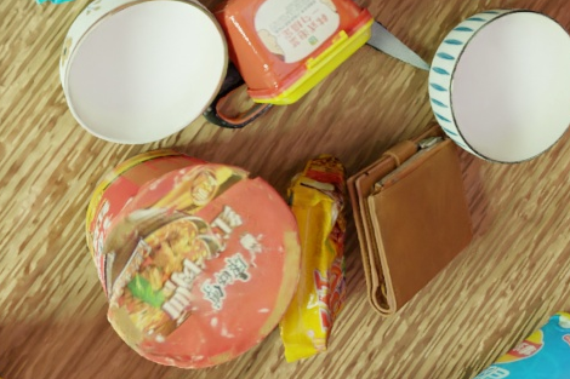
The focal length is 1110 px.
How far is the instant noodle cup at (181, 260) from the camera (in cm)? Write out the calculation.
Edges: (186, 155), (186, 369)
Physical size ≈ 14.7 cm
Size in pixels = 369 - 155 = 214 px
Distance from the camera = focal length · physical size / size in pixels = 1110 · 14.7 / 214 = 76.2 cm
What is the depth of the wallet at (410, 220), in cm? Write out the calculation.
Edges: (435, 127), (383, 313)
Physical size ≈ 14.5 cm
Size in pixels = √((435 - 383)² + (313 - 127)²) = 193 px
Distance from the camera = focal length · physical size / size in pixels = 1110 · 14.5 / 193 = 83.4 cm
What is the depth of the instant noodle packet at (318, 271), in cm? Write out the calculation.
Edges: (319, 156), (309, 357)
Physical size ≈ 14.6 cm
Size in pixels = √((319 - 309)² + (357 - 156)²) = 201 px
Distance from the camera = focal length · physical size / size in pixels = 1110 · 14.6 / 201 = 80.6 cm
